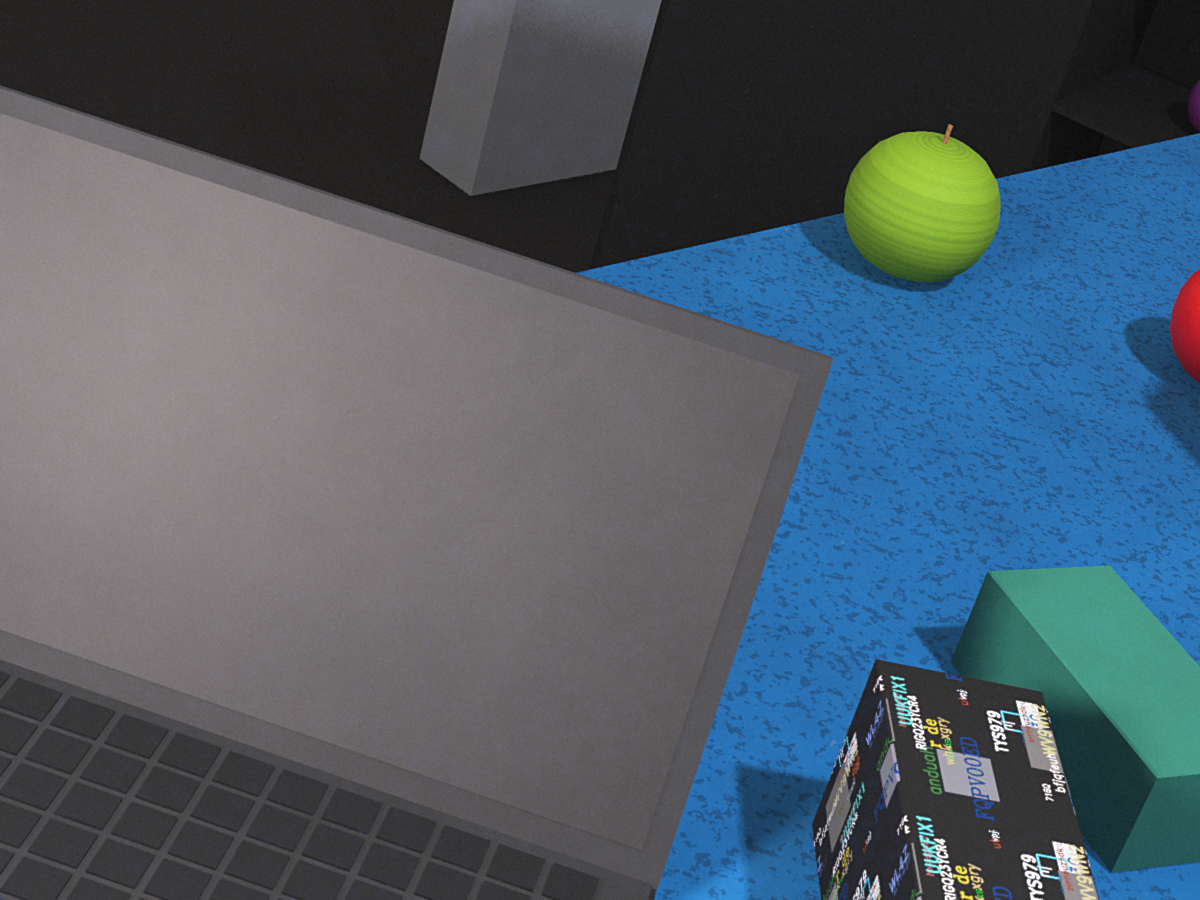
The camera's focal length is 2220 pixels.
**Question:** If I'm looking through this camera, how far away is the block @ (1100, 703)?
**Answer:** 822 millimetres

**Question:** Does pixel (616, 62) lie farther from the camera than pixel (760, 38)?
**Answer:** yes

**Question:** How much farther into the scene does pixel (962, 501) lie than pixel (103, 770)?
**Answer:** 304 millimetres

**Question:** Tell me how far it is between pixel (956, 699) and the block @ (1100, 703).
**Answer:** 98 millimetres

